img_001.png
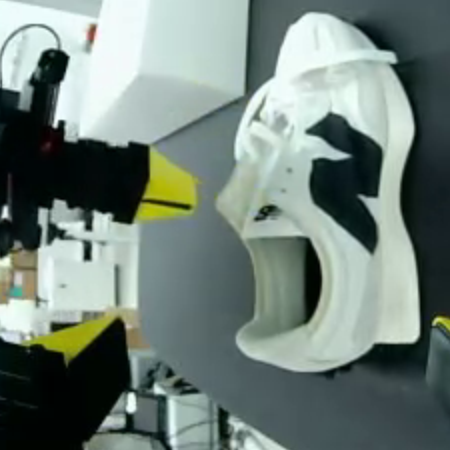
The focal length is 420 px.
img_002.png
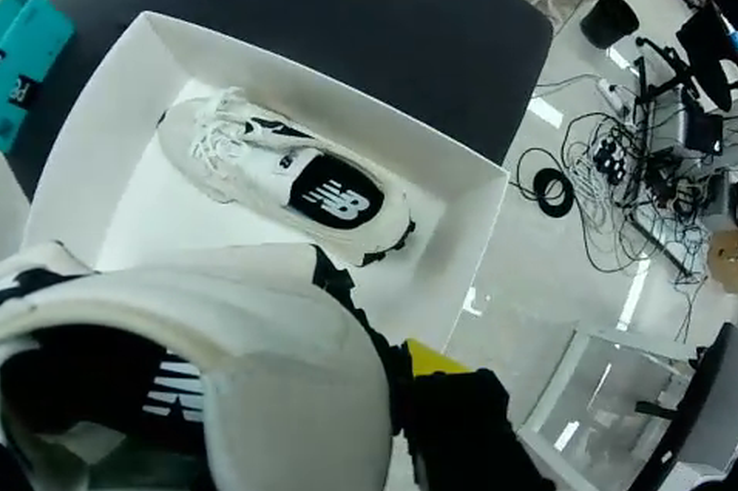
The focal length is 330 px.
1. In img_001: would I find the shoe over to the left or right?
right
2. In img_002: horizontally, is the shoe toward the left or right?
left
